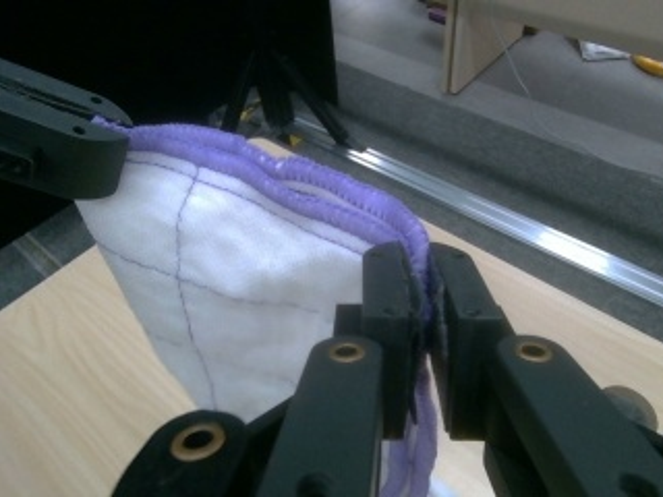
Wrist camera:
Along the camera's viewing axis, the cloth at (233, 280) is 5in out.
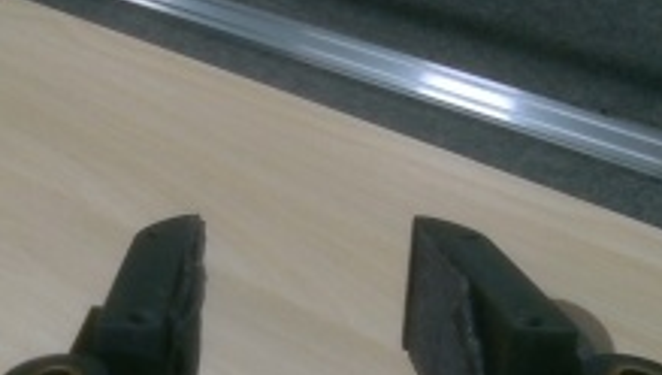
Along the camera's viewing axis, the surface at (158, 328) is 3in out.
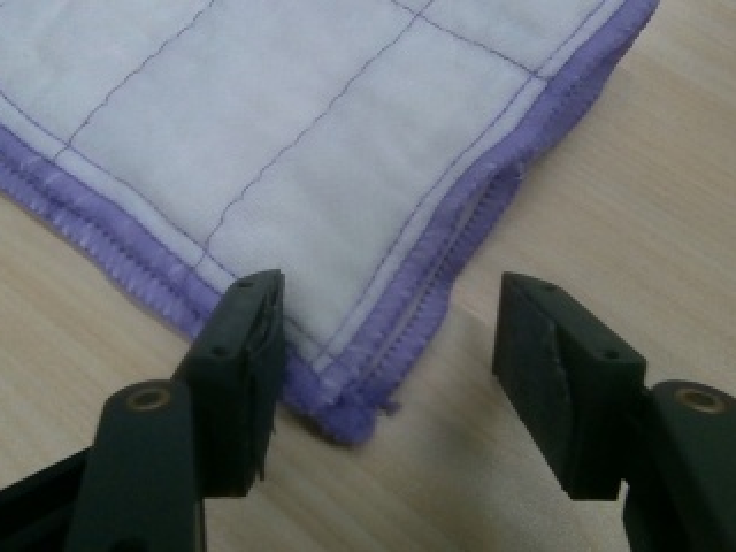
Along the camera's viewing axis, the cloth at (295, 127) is 5in out.
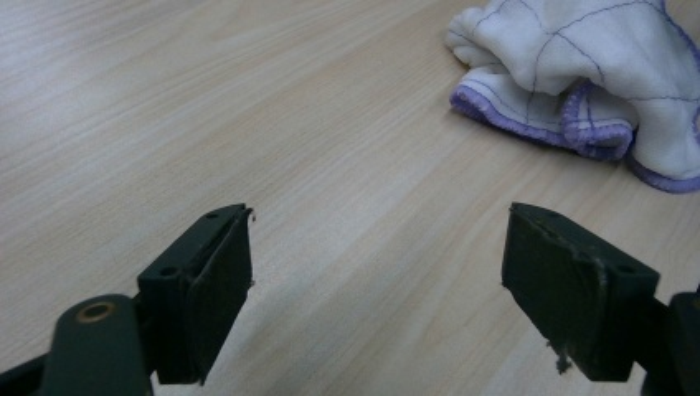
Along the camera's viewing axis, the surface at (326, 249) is 5in out.
